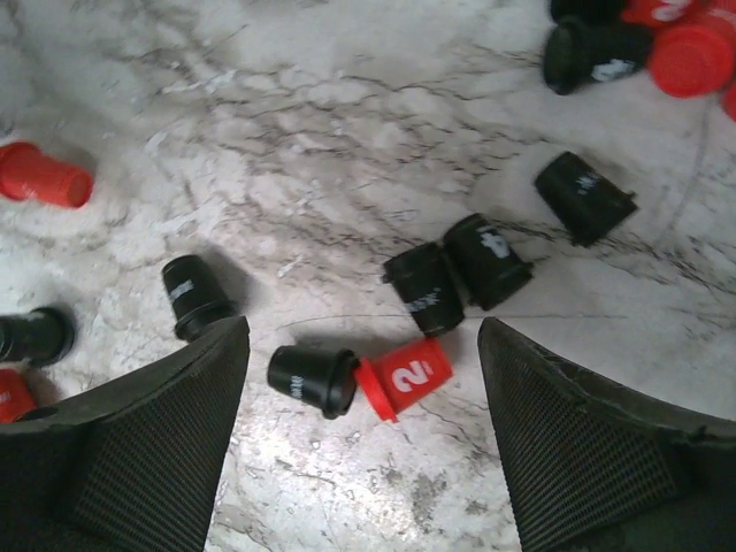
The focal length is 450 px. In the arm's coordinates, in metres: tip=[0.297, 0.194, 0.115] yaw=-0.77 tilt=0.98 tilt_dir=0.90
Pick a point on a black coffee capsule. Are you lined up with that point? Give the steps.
Black coffee capsule: pixel (581, 196)
Spot straight below the gripper: (387, 328)
Gap right in the picture ≈ 0.095 m
Gap up in the picture ≈ 0.061 m
Picture right, in the arm's axes = (cos(yaw), sin(yaw)) = (cos(-0.77), sin(-0.77)) = (0.718, -0.696)
Picture up, in the arm's axes = (-sin(yaw), cos(yaw)) = (0.696, 0.718)
Move = gap right * picture right + gap up * picture up = 0.095 * (0.718, -0.696) + 0.061 * (0.696, 0.718) = (0.111, -0.022) m
Target = tip + move = (0.297, 0.194) + (0.111, -0.022) = (0.408, 0.172) m
Distance to move = sqrt(0.111^2 + (-0.022)^2) = 0.113 m
Lined up (within 0.02 m)? 0.113 >= 0.02, so no
